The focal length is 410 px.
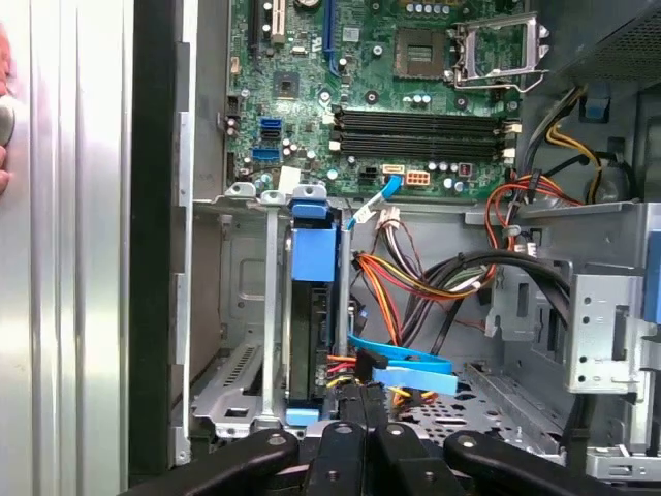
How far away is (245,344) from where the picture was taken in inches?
13.72

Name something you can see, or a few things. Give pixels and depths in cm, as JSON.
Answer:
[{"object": "disk", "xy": [312, 258], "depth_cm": 20.5}, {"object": "grey drive cage", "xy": [243, 300], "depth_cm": 35.8}]

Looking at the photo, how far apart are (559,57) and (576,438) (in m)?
0.258

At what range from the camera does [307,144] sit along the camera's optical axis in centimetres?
33.8

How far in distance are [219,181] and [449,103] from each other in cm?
20.0

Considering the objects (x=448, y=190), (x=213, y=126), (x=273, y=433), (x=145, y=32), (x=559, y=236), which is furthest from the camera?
(x=448, y=190)

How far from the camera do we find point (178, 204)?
19.2cm

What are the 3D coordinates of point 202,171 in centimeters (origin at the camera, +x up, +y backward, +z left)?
(5.8, -28.7, 9.0)

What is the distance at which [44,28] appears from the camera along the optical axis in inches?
13.75

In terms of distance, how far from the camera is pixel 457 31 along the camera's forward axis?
0.332m

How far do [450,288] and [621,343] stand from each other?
118 mm

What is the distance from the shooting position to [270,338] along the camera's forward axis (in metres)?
0.210

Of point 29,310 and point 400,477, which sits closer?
point 400,477

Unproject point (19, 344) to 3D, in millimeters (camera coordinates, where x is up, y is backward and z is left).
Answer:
(-82, -362, 279)

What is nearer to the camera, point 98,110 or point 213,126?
point 213,126

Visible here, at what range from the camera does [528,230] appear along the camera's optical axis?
316 millimetres

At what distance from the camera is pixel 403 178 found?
13.26 inches

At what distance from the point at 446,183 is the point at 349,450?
0.886 feet
